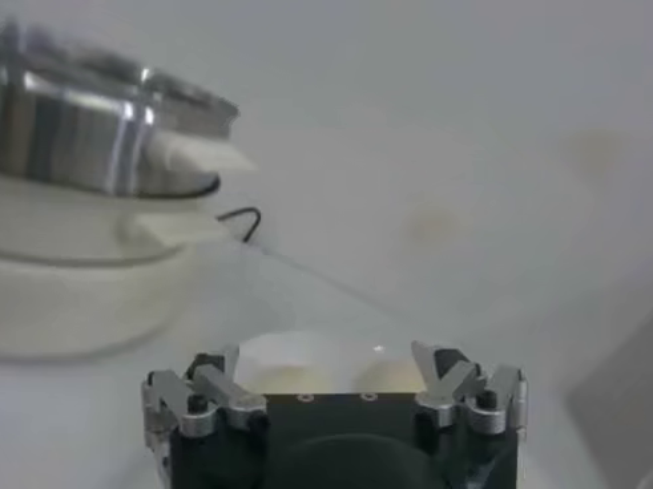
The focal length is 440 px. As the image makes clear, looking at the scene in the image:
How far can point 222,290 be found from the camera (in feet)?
1.782

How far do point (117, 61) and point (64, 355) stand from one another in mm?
327

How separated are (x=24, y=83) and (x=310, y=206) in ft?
1.531

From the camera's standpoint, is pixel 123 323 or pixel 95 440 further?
pixel 123 323

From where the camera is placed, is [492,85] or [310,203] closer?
[492,85]

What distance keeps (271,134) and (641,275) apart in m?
0.542

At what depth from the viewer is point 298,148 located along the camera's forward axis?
67.0 centimetres

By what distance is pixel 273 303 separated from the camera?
0.569 m

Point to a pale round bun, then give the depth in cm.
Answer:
(293, 380), 41.1 cm

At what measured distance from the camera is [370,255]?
2.211 ft

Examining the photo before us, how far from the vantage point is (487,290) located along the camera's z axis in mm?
639

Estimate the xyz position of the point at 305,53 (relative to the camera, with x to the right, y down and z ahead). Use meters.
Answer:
(-0.032, -0.276, 0.640)

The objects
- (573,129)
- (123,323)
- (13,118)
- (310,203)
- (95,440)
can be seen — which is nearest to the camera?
(13,118)

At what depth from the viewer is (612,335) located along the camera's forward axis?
0.607 m

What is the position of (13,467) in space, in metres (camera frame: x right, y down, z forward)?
(-0.187, 0.133, 0.253)

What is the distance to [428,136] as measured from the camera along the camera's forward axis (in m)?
0.617

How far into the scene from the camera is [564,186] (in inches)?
23.03

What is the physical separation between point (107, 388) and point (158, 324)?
97 millimetres
